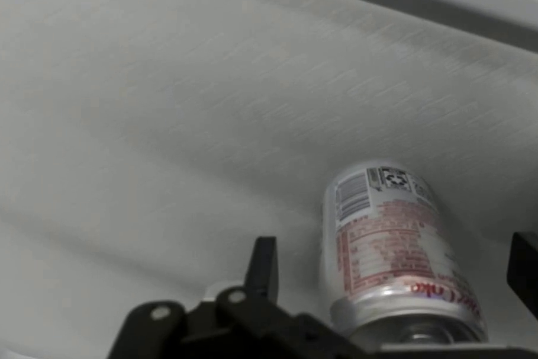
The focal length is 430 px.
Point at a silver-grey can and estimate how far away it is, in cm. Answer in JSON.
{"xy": [387, 238], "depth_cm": 15.6}
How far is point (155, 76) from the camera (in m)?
0.197
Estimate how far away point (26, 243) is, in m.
0.243
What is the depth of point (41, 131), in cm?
21.1
